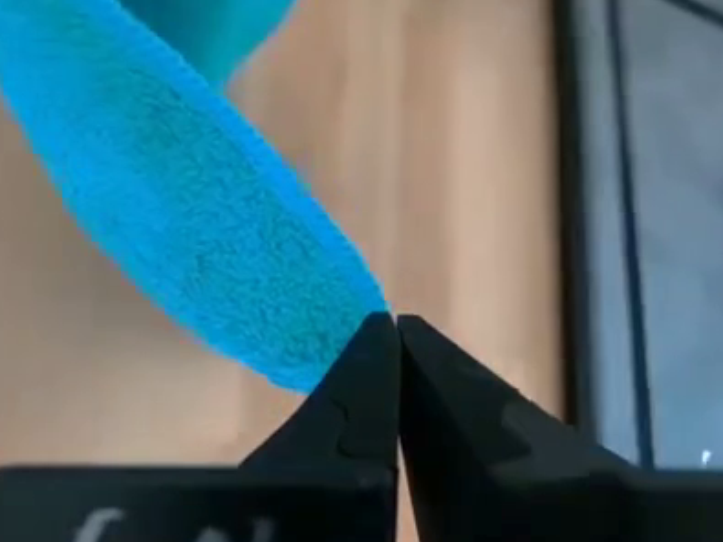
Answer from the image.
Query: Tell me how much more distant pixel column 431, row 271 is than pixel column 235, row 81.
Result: 5.8 centimetres
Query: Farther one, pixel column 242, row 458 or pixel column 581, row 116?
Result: Pixel column 581, row 116
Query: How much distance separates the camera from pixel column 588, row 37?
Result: 49.0 centimetres
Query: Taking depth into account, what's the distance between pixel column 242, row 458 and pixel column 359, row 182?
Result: 18.0 centimetres
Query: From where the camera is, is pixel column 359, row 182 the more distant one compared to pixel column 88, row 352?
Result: Yes
